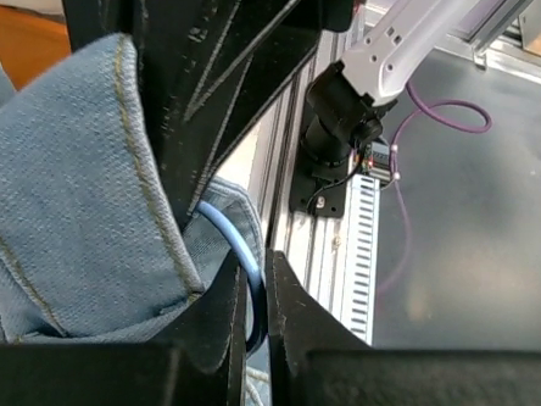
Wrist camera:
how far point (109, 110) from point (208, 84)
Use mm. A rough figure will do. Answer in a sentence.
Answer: Taking depth into account, point (109, 110) and point (208, 84) are 26 mm apart.
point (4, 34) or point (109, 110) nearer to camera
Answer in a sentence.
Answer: When point (4, 34) and point (109, 110) are compared by distance to the camera, the closer is point (109, 110).
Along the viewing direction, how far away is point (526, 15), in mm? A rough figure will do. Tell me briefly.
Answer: The distance from the camera to point (526, 15) is 852 mm.
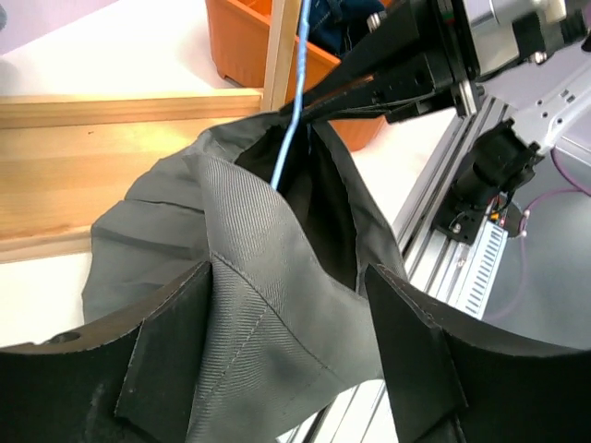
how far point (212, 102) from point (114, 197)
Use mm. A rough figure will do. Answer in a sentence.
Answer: Taking depth into account, point (212, 102) and point (114, 197) are 214 mm apart.
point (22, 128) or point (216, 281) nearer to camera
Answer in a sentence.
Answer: When point (22, 128) and point (216, 281) are compared by distance to the camera, the closer is point (216, 281).
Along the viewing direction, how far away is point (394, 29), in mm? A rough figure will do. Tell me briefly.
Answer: The distance from the camera to point (394, 29) is 196 mm.
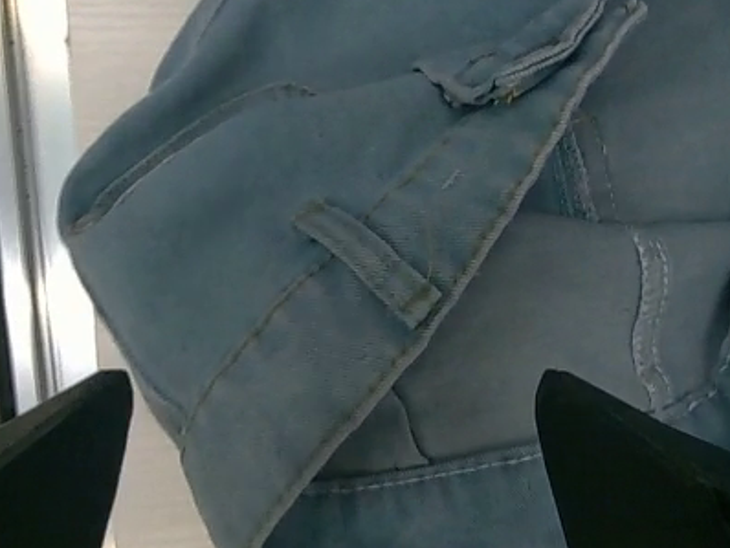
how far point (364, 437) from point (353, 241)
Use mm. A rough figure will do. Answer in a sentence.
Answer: Taking depth into account, point (364, 437) and point (353, 241) are 68 mm apart.
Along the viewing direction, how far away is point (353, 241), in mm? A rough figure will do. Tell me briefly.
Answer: The distance from the camera to point (353, 241) is 201 mm.
